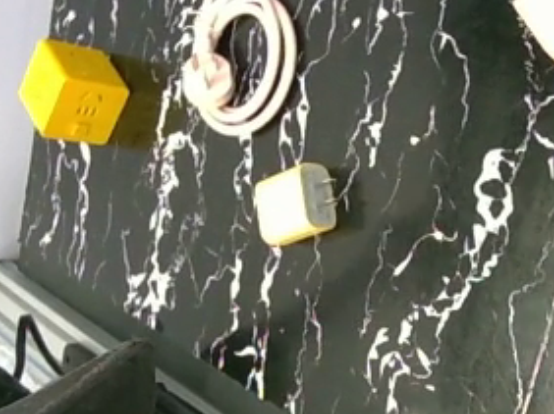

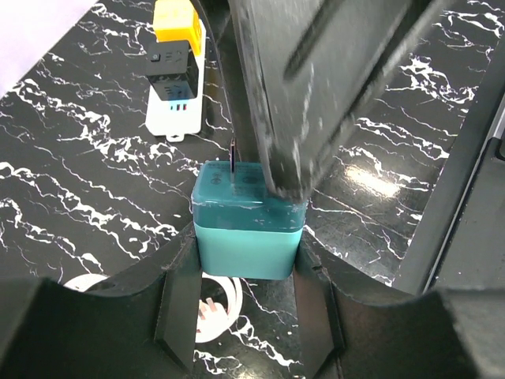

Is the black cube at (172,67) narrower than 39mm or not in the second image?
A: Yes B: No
B
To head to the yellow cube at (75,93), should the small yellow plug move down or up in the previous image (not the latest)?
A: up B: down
A
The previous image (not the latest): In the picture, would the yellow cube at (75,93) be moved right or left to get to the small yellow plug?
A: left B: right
B
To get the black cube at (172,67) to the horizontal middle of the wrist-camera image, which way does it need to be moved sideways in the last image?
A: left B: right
B
